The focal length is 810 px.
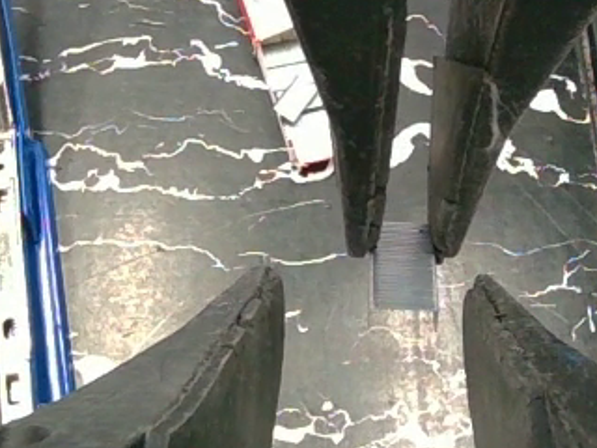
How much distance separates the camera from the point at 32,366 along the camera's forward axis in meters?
0.325

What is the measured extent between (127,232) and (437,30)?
194 millimetres

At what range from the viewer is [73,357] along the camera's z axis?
351 millimetres

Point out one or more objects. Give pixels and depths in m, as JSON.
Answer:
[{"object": "strip", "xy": [405, 267], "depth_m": 0.159}]

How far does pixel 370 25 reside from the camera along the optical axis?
4.22 inches

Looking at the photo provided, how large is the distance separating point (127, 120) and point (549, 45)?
308 mm

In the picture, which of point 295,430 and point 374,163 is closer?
point 374,163

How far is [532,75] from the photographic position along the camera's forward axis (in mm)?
116

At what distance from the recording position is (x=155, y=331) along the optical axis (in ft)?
1.173

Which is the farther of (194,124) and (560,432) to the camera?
(194,124)

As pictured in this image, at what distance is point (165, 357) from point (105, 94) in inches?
12.39

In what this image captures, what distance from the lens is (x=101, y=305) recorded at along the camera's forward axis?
360mm

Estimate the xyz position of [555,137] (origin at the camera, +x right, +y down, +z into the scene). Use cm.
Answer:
(13.5, -4.5, 41.0)

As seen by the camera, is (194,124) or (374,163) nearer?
(374,163)

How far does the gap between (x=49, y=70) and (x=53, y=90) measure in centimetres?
1.2

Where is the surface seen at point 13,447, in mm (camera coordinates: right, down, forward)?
(-24, 19, 72)

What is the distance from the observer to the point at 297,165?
388 millimetres

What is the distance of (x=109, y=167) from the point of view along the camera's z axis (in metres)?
0.384
